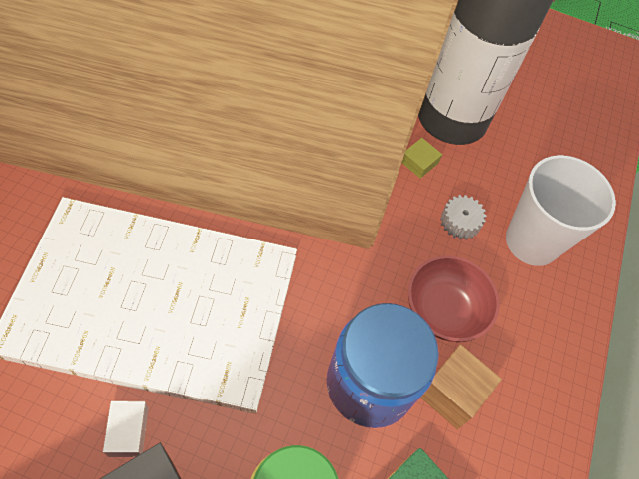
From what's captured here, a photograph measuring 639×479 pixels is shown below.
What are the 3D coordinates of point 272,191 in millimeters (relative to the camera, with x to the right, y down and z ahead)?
(-44, -46, 586)

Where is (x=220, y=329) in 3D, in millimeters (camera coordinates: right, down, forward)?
(-90, 82, 565)

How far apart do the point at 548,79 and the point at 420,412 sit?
47.9cm

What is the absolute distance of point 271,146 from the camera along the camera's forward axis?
1.731 feet

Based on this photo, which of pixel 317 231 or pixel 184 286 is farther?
pixel 317 231

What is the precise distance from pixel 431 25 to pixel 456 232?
11.72 inches

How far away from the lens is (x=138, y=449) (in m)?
0.50

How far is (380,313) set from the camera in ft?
1.63

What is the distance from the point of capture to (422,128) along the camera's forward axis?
0.73 metres

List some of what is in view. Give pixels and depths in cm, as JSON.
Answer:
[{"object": "bowl", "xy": [454, 298], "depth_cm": 61.6}, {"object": "cup", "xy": [565, 202], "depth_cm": 63.7}, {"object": "block", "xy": [126, 429], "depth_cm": 51.0}, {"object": "gear", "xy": [463, 217], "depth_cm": 64.6}]

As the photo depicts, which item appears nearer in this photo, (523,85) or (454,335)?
(454,335)

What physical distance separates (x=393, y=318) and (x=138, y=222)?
0.906ft

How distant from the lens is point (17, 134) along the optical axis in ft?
1.96

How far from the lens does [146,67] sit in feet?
1.57

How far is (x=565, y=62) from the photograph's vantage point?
809mm

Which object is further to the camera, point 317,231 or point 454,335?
point 317,231

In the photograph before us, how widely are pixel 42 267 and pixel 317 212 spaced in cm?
26.0

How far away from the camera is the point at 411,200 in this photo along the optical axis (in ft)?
2.21
